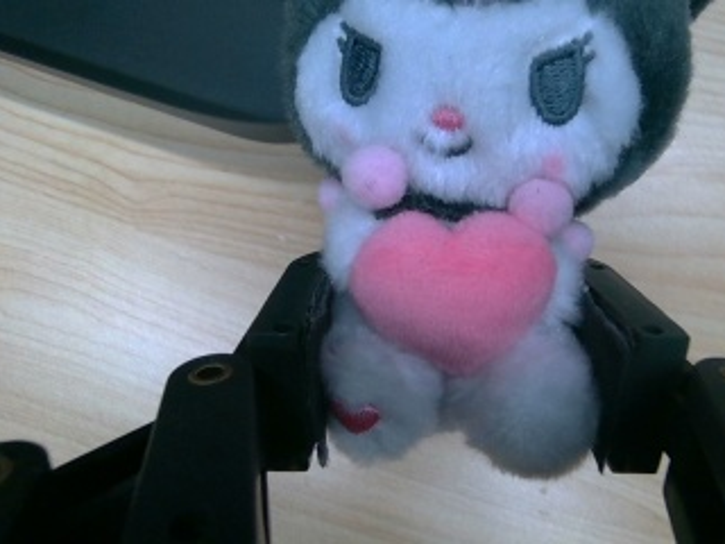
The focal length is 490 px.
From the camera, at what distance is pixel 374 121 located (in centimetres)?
6.7

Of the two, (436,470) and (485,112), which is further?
(436,470)

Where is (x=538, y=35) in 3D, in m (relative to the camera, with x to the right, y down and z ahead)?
(0.021, -0.029, 0.058)

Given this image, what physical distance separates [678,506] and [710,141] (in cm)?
17.2

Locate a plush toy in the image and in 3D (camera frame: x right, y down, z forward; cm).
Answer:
(458, 214), at (1.3, -0.8, 6.6)

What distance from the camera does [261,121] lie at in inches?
6.59

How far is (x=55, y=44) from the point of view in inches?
8.04

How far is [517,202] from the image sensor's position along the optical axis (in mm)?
64

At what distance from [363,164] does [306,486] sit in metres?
0.169

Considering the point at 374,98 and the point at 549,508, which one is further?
the point at 549,508

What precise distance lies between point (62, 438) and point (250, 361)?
180mm

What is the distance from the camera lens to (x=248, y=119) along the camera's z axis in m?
0.167

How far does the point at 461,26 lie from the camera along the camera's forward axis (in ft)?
0.197

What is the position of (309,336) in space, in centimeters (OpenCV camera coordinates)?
(-0.8, 1.0, 7.4)

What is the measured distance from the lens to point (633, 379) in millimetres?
68

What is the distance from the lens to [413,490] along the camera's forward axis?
0.644ft

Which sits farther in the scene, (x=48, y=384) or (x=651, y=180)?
(x=48, y=384)

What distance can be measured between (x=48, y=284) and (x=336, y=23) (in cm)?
19.1
